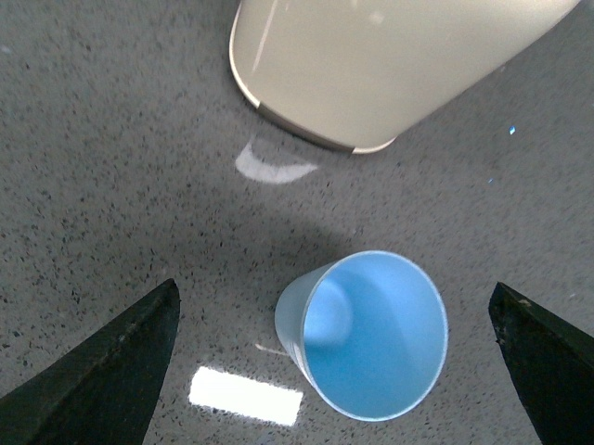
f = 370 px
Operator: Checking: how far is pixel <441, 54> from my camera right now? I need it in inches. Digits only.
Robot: 6.3
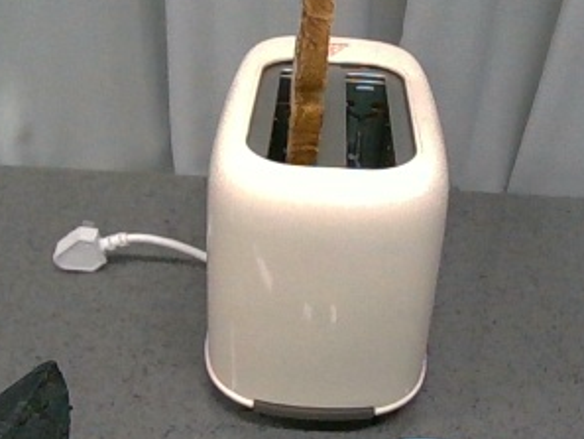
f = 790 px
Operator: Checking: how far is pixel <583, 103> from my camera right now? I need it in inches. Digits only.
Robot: 26.0
